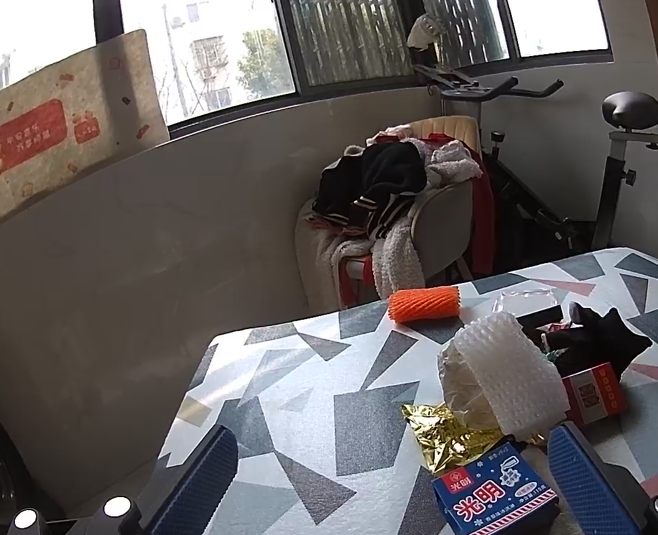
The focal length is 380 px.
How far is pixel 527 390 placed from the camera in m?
0.297

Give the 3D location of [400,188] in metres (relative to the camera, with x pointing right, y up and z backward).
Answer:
(0.185, 0.213, -1.001)

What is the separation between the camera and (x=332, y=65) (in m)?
1.592

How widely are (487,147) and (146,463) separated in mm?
1794

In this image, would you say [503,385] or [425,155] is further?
[425,155]

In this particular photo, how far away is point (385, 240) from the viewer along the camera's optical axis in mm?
1089

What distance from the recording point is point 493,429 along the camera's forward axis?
0.339 m

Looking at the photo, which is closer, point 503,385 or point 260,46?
point 503,385

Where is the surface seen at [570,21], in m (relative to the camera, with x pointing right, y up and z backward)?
(0.937, 1.094, -1.128)

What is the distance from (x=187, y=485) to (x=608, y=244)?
1373mm

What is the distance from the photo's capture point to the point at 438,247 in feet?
3.490

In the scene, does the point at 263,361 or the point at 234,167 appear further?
the point at 234,167

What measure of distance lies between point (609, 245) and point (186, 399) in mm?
1311

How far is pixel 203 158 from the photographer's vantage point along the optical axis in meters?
1.213

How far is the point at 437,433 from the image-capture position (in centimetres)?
35.1

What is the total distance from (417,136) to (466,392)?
3.547ft

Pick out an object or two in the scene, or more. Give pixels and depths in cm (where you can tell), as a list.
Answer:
- exercise bike [610,164]: 93.0 cm
- gold foil wrapper [445,438]: 34.8 cm
- orange foam net [425,304]
- red box [594,394]: 30.7 cm
- patterned table [293,450]: 42.4 cm
- blue box [495,503]: 24.0 cm

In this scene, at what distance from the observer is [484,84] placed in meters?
1.491
